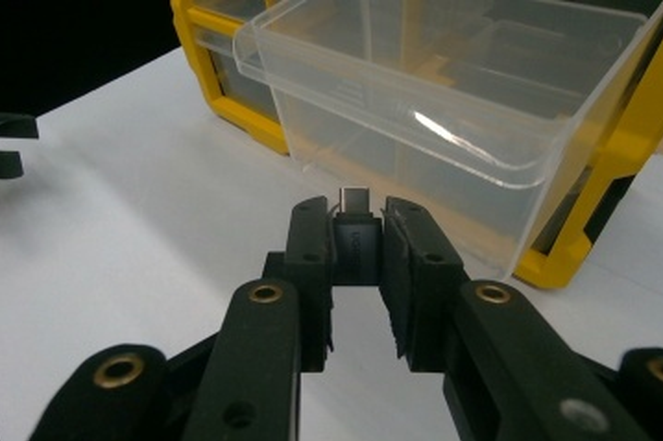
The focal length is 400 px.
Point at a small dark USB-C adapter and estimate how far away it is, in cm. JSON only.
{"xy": [355, 224], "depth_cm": 10.7}
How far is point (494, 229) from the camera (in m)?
0.15
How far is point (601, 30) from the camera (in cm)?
13.2
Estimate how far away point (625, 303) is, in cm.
26.3
